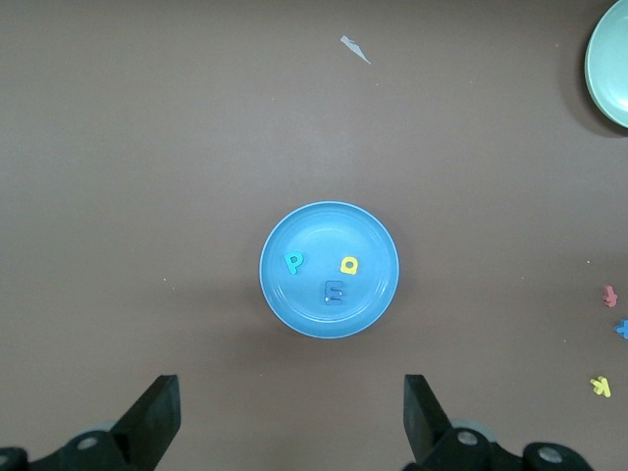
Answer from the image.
What's the camera's distance to the surface at (432, 252), in centimeters? 56.8
Taking 30 cm as the threshold, is the surface at (102, 300) beyond it from the camera? True or false? true
Give me the direct distance from the surface at (517, 249) to the surface at (474, 316). I need it in centimeters. 12.0
From the camera, how far is the surface at (468, 126), in centimeters? 55.2
I'd like the distance from the camera to the surface at (517, 249). I need it in centimeters. 57.4
Depth to the surface at (474, 316), please. I need it in centimeters. 58.0
Please report the distance between the lens and the surface at (501, 44). I need it in centimeters. 54.4
How far away does the surface at (482, 62) sit from the point where this was shot, in centimeters? 54.5
